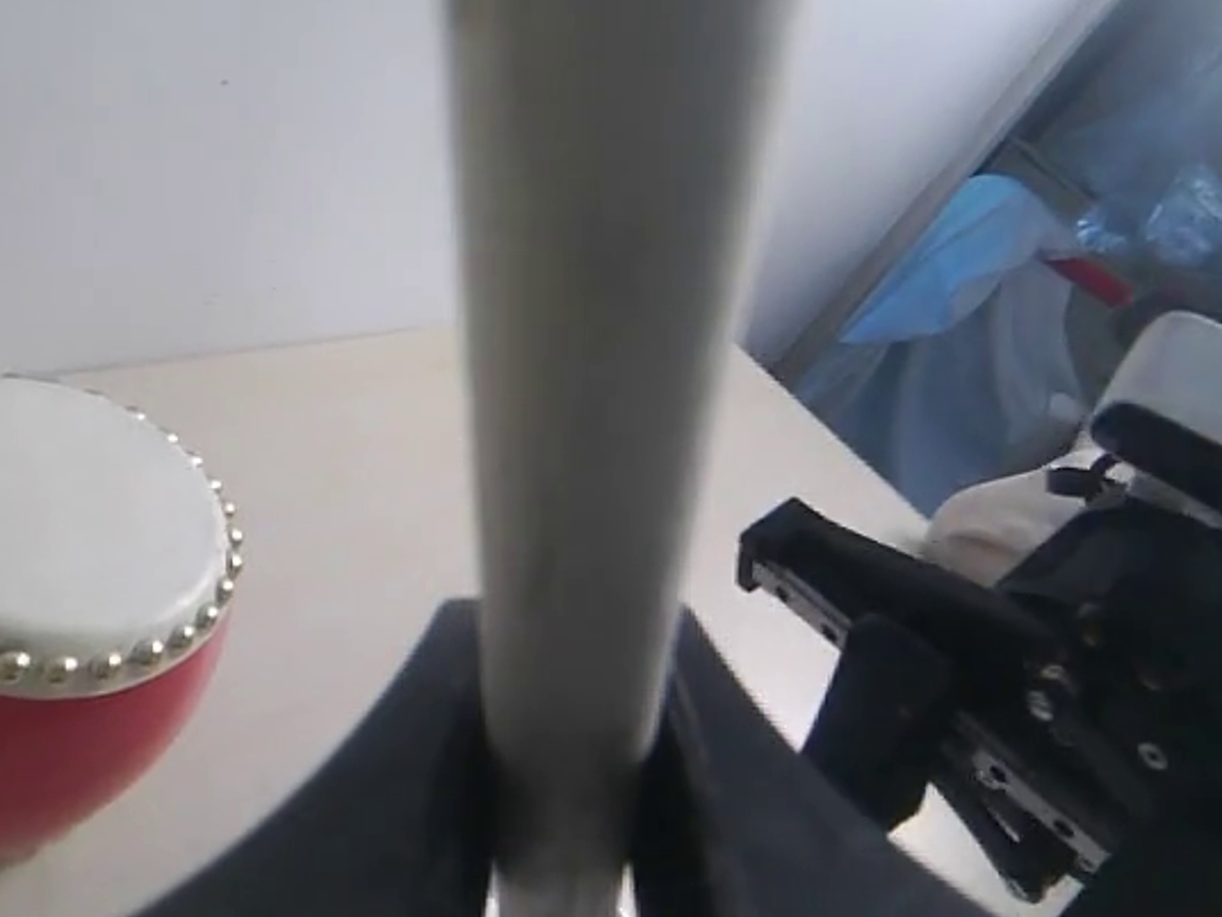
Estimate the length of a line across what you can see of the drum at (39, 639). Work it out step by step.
Real span ≈ 14.3 cm
Endpoints: (39, 382), (39, 845)
Span in the image = 845 - 382 = 463 px
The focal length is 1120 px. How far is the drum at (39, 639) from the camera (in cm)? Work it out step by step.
Distance = focal length · real span / span in the image = 1120 · 14.3 / 463 = 34.6 cm
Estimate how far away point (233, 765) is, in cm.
43.0
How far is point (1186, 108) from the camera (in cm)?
342.0
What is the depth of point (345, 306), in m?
0.684
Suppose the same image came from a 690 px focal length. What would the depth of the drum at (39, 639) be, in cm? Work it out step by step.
Distance = focal length · real span / span in the image = 690 · 14.3 / 463 = 21.3 cm
